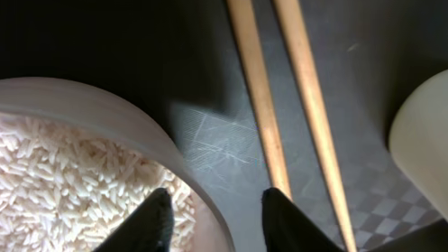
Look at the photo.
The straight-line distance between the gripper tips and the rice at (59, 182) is 5.6 cm.
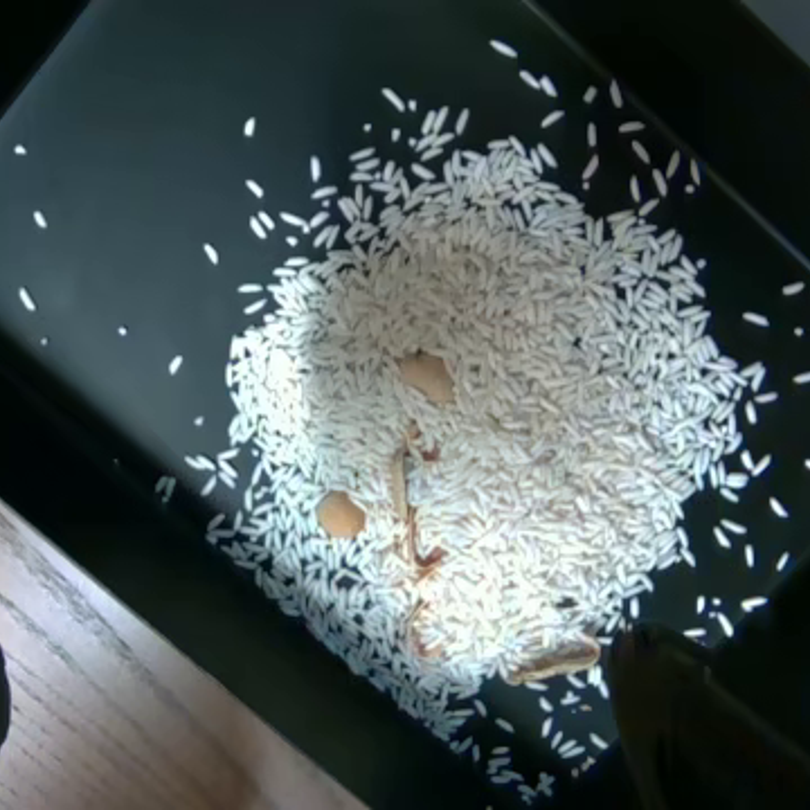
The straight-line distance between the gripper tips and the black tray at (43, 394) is 13.8 cm.
